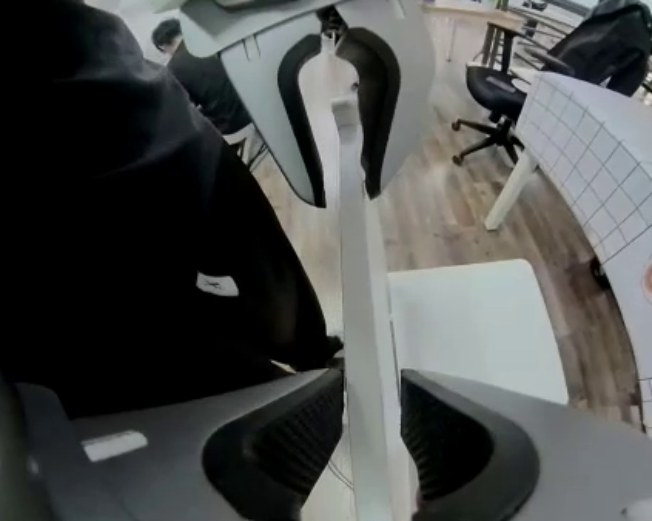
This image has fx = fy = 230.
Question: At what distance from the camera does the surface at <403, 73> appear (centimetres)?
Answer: 9.3

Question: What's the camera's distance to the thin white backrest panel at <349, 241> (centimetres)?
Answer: 12.9

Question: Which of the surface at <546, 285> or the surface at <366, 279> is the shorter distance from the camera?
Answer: surface at <366, 279>

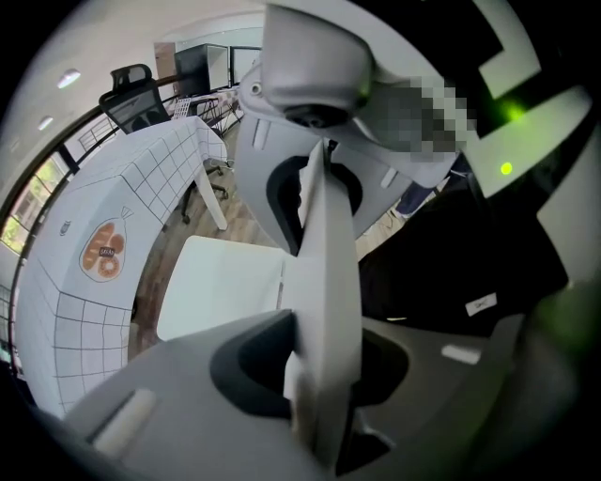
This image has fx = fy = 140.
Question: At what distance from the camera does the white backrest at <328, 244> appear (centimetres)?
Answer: 8.4

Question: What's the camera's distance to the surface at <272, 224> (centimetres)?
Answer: 10.1

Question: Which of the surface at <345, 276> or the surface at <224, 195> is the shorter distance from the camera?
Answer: surface at <345, 276>

